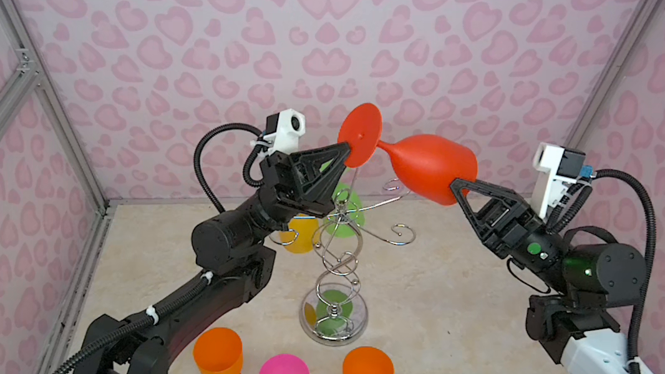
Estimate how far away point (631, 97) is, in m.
0.96
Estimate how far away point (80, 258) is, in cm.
117.5
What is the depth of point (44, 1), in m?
0.88
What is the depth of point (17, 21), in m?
0.87
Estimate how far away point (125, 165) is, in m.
1.18
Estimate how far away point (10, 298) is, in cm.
91.1
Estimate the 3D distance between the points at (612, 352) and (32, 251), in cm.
103.1
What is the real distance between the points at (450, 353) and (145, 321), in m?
0.66
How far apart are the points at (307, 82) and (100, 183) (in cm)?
60.2
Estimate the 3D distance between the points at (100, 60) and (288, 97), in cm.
39.9
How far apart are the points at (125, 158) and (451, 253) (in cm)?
83.3
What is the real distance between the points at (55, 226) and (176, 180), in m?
0.30
